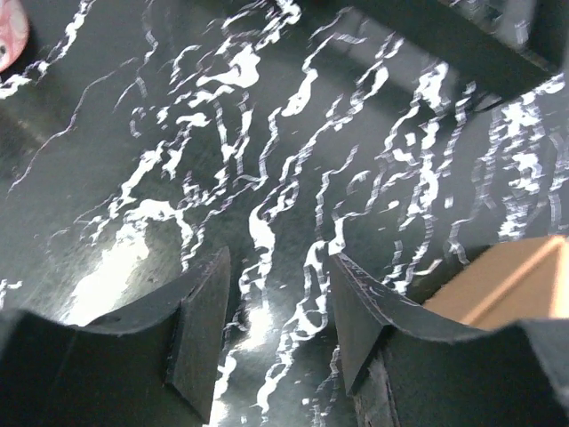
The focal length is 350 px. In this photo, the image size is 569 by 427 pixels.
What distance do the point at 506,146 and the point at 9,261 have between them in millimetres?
441

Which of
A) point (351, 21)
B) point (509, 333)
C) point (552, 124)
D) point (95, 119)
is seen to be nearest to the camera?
point (509, 333)

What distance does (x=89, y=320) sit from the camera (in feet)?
0.748

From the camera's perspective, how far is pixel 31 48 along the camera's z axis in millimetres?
250

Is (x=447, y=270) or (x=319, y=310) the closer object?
(x=319, y=310)

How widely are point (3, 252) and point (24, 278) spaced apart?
22 millimetres

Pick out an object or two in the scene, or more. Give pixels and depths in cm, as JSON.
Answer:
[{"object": "box", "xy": [520, 285], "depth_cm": 22.4}]

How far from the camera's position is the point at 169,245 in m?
0.250

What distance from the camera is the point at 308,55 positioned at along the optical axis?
0.312 m

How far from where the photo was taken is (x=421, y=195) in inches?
12.43

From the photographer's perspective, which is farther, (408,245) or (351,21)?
(351,21)

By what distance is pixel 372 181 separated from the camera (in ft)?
1.000

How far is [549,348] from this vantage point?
0.034 m

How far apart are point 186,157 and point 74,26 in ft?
0.431

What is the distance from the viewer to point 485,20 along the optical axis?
15.10 inches

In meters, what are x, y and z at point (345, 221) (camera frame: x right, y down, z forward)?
(0.050, 0.004, 0.290)

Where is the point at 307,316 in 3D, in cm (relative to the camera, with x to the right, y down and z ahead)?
(1.6, 7.7, 26.7)

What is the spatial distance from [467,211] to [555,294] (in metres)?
0.139
